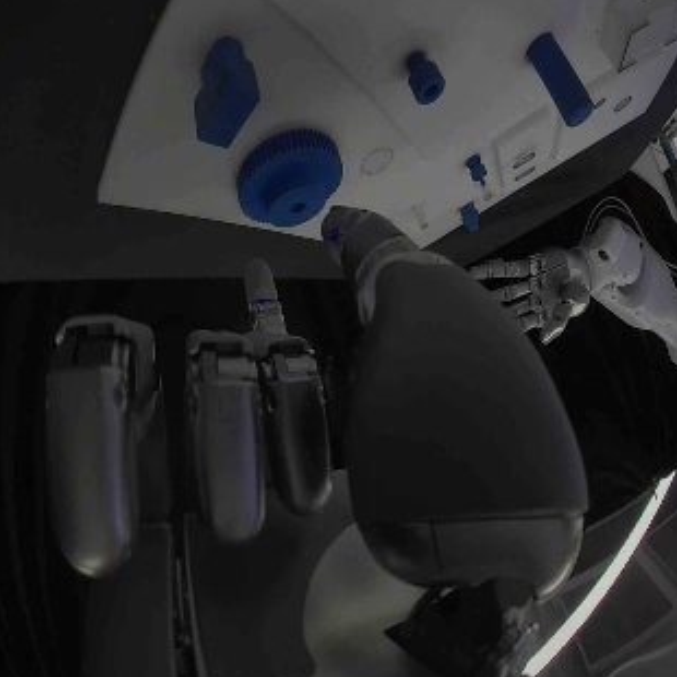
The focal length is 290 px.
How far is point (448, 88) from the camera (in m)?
0.120
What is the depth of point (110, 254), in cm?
16.0
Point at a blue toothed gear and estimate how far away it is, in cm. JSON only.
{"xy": [287, 177], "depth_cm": 14.4}
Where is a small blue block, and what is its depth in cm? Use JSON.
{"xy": [230, 94], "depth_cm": 7.7}
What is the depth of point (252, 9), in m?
0.078
